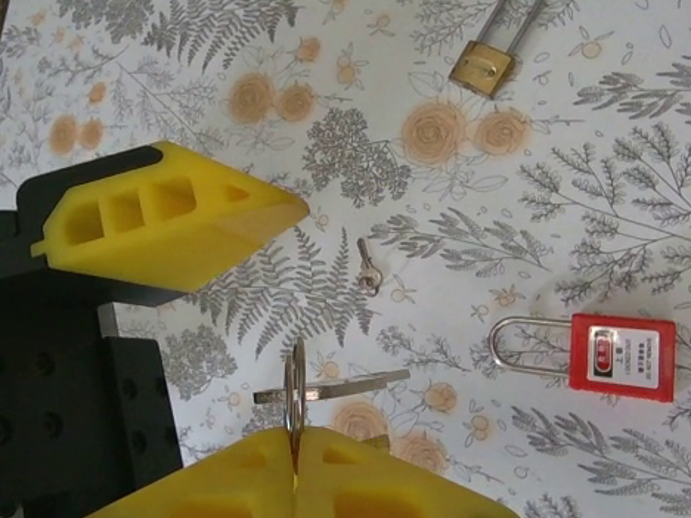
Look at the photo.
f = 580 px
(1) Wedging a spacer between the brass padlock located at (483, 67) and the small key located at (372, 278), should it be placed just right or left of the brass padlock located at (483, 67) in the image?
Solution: left
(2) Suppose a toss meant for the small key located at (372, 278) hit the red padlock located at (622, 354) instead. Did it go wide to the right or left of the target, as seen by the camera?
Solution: right
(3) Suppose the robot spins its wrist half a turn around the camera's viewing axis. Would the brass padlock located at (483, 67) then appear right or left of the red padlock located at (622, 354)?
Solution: right
